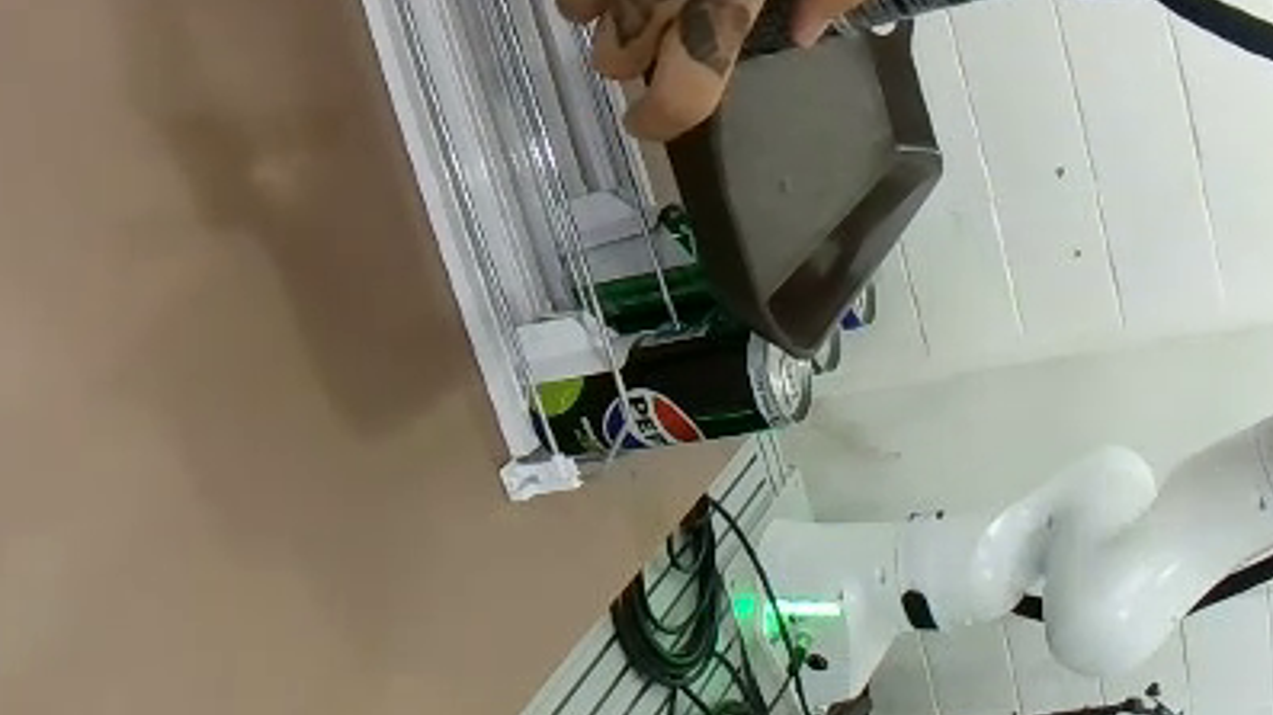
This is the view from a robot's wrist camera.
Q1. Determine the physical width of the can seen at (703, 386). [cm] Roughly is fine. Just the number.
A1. 5

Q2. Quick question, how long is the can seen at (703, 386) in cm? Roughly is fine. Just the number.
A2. 14

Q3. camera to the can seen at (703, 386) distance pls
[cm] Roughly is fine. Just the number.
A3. 53

